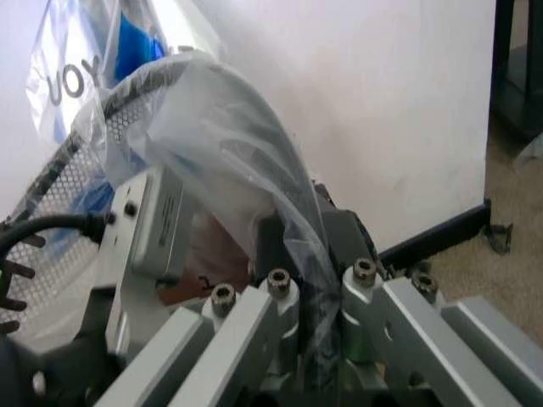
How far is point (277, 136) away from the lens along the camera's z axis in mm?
123

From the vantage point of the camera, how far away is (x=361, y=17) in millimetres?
404

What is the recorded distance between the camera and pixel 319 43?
409 millimetres

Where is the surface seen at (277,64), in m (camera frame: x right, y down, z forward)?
(0.012, -0.159, 0.410)

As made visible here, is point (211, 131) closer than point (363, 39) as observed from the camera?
Yes

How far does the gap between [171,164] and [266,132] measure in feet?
0.16

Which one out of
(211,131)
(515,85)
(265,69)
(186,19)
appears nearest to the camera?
(211,131)

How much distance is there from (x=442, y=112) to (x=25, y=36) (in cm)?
63.6

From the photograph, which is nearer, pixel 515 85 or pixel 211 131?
pixel 211 131

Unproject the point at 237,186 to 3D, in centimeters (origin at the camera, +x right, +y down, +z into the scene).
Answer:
(-1.5, -0.6, 12.8)

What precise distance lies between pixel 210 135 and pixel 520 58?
3.724ft

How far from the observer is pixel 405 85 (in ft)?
1.49

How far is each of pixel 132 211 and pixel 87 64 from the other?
28.8cm

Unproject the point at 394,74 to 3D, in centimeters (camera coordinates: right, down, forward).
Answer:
(20.4, -16.0, 44.4)

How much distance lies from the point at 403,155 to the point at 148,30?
43.6 centimetres

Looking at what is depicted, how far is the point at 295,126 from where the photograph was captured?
448mm

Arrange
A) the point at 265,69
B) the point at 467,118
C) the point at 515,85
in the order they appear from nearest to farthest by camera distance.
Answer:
the point at 265,69
the point at 467,118
the point at 515,85

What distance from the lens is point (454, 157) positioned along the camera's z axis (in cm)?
51.9

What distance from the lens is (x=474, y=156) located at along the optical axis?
0.53 m

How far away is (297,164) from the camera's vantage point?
0.12 metres

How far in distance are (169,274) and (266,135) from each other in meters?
0.07

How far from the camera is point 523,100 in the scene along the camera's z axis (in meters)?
0.72

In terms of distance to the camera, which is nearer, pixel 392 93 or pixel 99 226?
pixel 99 226
